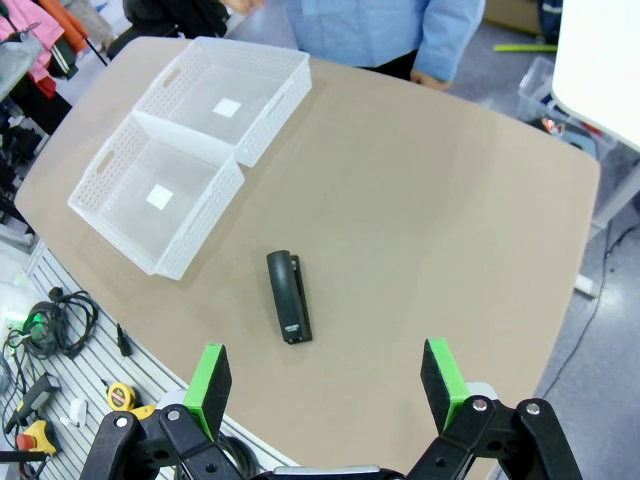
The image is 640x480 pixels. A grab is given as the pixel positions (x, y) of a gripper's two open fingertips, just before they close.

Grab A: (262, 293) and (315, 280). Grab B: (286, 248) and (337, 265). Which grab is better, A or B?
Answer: A

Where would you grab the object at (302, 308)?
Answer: [[272, 302], [310, 293]]

